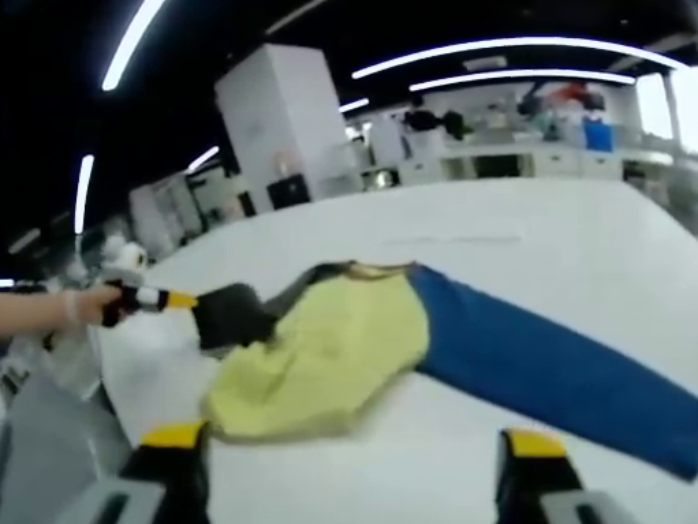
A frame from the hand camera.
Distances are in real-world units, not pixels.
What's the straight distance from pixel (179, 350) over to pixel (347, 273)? 12.9 inches.
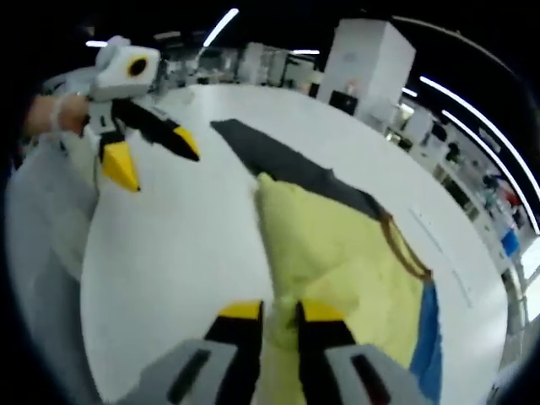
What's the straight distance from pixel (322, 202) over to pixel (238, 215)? 4.7 inches.
